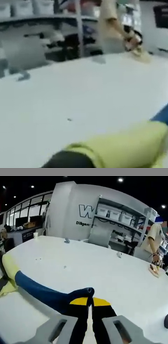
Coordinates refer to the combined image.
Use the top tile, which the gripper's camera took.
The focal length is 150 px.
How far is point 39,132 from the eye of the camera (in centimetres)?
34.7

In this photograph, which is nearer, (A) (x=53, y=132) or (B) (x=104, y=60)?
(A) (x=53, y=132)

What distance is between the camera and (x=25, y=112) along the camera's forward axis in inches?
17.07

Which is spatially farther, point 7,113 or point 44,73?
point 44,73

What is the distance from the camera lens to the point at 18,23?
7.587 ft

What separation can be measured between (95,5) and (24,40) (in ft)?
7.560

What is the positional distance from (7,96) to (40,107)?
187 mm

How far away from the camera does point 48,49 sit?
2180 millimetres

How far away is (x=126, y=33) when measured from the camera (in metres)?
1.547

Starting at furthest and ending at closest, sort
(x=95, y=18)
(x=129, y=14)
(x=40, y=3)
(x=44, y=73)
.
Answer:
1. (x=129, y=14)
2. (x=95, y=18)
3. (x=40, y=3)
4. (x=44, y=73)

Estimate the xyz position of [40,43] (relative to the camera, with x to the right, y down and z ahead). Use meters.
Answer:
(-0.516, -0.524, 1.748)

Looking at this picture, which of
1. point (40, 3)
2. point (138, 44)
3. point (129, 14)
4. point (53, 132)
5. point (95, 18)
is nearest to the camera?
point (53, 132)

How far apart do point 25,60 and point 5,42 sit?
329mm

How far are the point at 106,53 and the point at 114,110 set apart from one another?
3.823 ft

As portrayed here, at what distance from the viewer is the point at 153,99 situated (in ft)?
1.884

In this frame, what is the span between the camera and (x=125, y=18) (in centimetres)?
373.8

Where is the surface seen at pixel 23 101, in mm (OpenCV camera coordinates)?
(-221, 63, 501)

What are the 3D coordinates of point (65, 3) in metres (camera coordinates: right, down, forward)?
(-0.250, -1.804, 2.931)

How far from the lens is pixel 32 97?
0.541 metres

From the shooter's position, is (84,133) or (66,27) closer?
(84,133)

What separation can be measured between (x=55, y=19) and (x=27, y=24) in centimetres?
61.5

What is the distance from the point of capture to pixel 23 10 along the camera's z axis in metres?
1.817

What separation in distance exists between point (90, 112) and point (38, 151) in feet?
0.709
